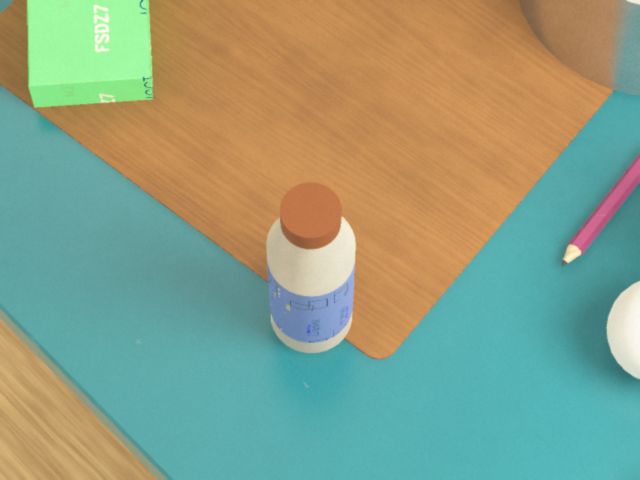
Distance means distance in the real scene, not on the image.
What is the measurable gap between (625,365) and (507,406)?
0.067 m

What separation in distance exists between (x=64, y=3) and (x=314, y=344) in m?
0.254

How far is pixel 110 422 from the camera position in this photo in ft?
3.101

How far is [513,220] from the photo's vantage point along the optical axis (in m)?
0.992

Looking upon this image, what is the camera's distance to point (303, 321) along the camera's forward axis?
36.04 inches

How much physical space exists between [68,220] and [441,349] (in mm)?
223

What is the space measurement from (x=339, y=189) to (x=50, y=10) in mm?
199

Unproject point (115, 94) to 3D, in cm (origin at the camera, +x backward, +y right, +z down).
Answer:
(-101.4, -11.8, -8.4)

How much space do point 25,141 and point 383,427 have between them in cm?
26.8

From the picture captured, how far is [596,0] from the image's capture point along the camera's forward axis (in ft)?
3.136

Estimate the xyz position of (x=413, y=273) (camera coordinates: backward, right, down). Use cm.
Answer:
(-97.6, 5.2, 1.9)

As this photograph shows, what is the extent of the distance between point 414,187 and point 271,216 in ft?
0.273

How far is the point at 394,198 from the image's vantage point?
3.266 feet

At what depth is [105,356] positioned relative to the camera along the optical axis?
956 mm

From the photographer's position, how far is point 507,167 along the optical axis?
1.004 meters

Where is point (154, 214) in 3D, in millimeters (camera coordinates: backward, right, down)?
(-993, -94, -14)

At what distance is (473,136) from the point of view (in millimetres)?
1013

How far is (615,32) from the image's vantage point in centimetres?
97.2
